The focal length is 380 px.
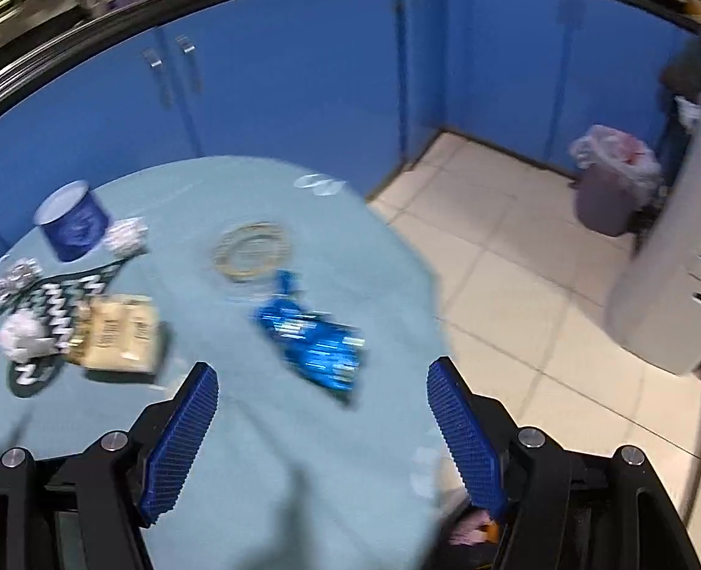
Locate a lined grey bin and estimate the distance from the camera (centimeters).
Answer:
(611, 188), 95.3 centimeters

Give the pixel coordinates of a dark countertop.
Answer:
(15, 33)

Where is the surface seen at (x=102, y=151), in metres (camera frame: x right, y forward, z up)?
(-0.376, 0.457, 0.201)

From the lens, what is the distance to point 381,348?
0.772 ft

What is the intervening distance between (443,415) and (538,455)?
40mm

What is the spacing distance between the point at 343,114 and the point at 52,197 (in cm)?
75.6

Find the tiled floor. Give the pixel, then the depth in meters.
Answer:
(524, 280), 1.003 meters

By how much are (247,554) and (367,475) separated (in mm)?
79

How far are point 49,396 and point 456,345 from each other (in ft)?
2.77

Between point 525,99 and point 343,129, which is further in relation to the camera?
point 525,99

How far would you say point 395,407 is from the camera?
0.21 m

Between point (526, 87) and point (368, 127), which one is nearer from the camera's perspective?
point (368, 127)

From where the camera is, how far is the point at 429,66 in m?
1.15

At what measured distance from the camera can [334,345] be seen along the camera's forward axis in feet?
0.69

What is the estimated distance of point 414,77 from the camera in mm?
1090

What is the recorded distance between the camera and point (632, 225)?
104.6 centimetres

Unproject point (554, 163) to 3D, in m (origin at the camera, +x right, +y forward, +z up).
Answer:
(0.800, 1.261, 0.457)

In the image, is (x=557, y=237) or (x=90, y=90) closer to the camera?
(x=90, y=90)

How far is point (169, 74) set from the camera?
486 mm

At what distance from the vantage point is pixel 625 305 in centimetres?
80.8
